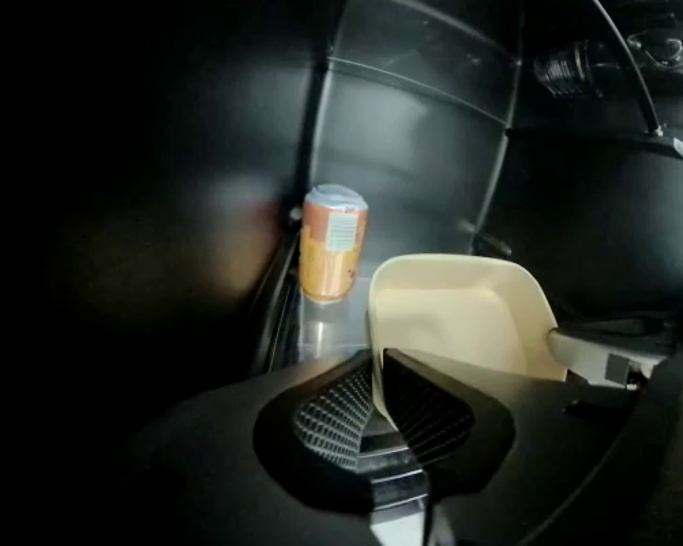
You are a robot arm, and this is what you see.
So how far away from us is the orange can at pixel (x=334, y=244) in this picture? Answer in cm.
18.3 centimeters or so.
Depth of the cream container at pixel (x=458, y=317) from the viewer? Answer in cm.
The camera is 14.9 centimeters from the cream container at pixel (x=458, y=317).
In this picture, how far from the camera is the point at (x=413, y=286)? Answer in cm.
It's about 15.2 centimeters away.
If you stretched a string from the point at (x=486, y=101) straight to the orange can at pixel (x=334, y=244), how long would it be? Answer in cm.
Straight line: 30.2 centimeters.
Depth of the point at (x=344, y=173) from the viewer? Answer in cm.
24.2 centimeters.
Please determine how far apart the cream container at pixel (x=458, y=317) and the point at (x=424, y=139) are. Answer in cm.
Around 22.8 centimeters.
